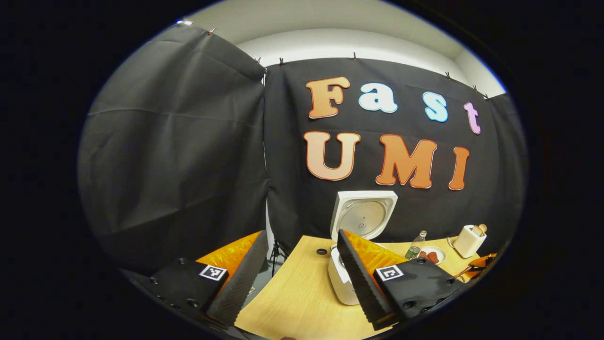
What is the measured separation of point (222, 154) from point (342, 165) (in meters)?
0.621

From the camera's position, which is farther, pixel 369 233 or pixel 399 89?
pixel 399 89

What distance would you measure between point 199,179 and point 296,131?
0.641 m

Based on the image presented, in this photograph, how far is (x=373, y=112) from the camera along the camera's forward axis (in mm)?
721

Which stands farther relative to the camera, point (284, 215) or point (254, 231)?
point (284, 215)

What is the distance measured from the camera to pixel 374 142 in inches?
28.88

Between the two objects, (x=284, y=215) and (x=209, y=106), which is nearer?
(x=209, y=106)

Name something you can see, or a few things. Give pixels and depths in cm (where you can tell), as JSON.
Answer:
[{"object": "white toaster", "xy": [468, 240]}, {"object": "white rice cooker", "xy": [342, 283]}, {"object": "bench", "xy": [302, 302]}, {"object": "plate", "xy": [441, 254]}, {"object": "small bottle", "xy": [415, 244], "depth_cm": 41.7}]

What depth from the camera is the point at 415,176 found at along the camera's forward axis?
664 millimetres

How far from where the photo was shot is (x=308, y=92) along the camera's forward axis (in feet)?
2.752

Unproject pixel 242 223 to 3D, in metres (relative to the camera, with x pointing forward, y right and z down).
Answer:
(0.749, -0.326, 0.331)

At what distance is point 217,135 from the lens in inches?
23.28

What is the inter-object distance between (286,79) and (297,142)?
1.800ft

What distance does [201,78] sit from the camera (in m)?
0.436

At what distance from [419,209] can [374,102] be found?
2.506ft

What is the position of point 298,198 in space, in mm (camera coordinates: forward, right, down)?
(985, -16, 211)

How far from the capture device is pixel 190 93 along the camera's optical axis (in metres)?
0.407

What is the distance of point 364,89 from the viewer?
726 mm
